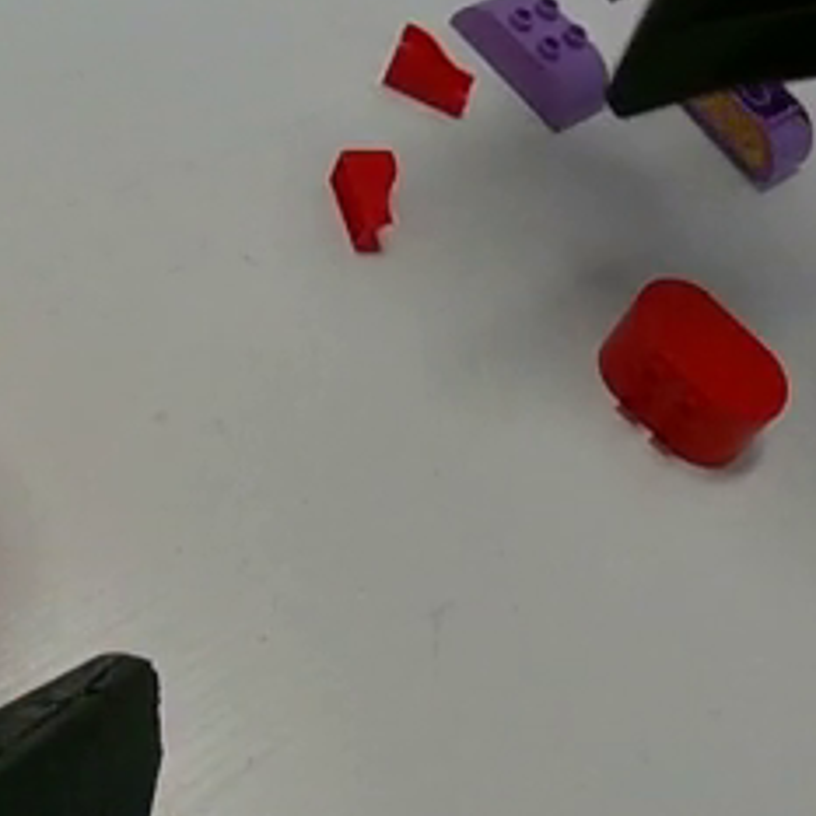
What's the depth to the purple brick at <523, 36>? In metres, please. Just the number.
0.531
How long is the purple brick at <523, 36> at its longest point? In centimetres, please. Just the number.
5.8
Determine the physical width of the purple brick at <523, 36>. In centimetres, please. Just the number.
3.5
